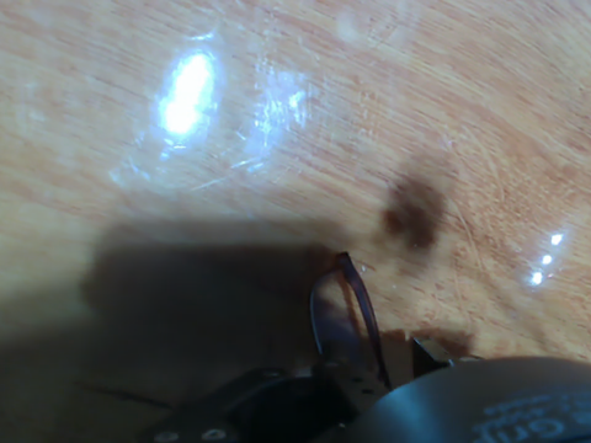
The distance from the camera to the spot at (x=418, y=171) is 9 in.
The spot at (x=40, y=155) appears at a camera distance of 8 in.
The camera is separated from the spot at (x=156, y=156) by 8 in.
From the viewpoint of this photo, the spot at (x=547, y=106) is 9 in away.
